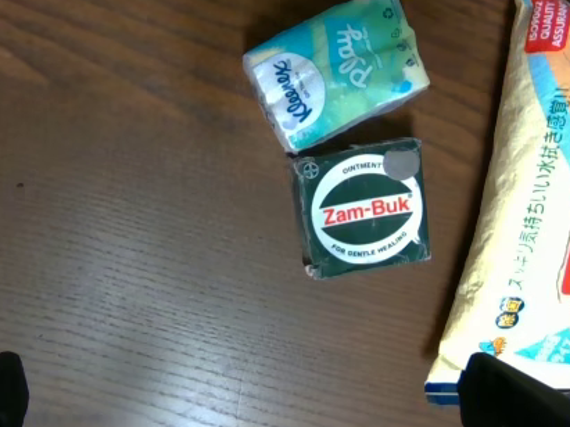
How much approach distance remains between the fingertips and the green packet near (336,70)? Tell me briefly.
142 millimetres.
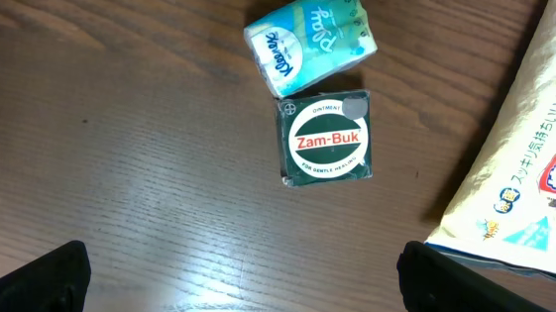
How much approach distance remains between the fingertips and the green Zam-Buk box near (323,127)? Tell me briefly.
136 millimetres.
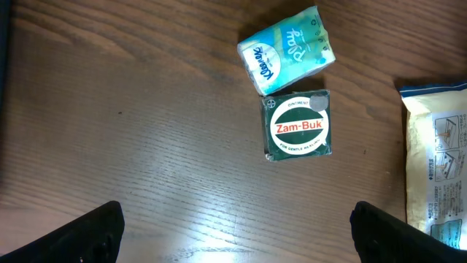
How much approach distance remains between the fingertips and the green Zam-Buk box near (295,112)? Tell me briefly.
137 millimetres.
